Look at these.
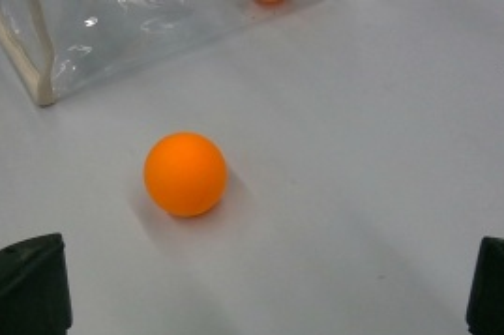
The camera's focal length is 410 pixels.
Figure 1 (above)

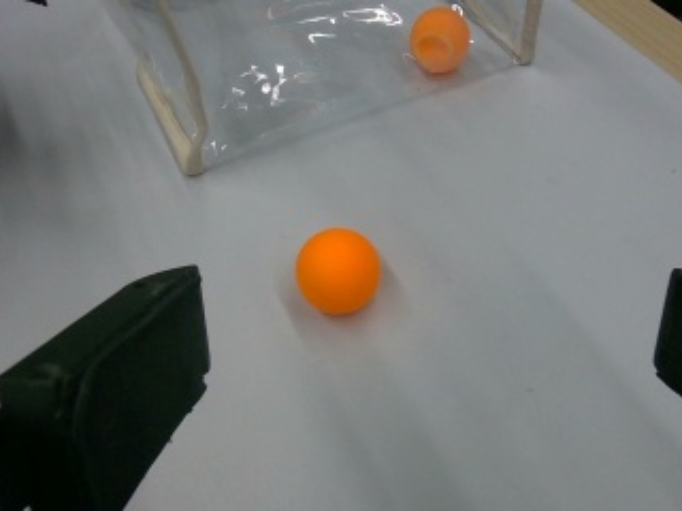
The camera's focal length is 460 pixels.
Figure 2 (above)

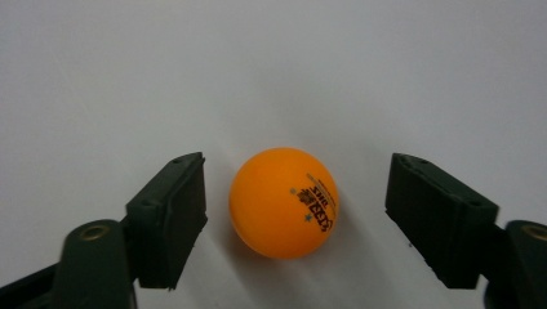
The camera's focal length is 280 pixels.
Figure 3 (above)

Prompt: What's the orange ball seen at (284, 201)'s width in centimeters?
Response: Approx. 3.7 centimetres

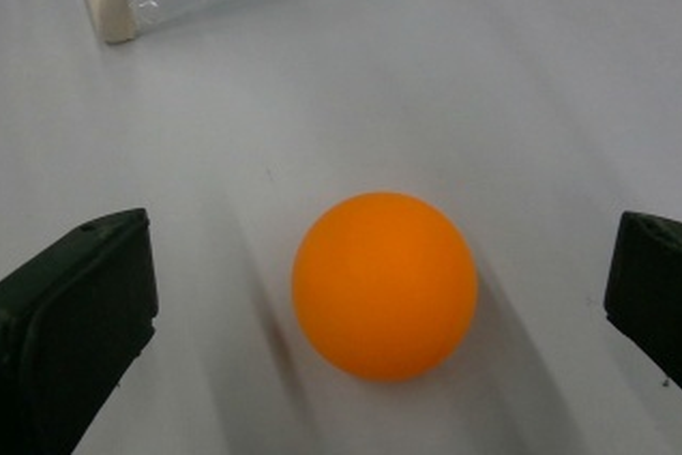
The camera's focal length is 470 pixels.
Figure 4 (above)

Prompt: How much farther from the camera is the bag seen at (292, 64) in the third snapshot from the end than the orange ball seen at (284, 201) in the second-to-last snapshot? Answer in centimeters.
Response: 23.7 centimetres

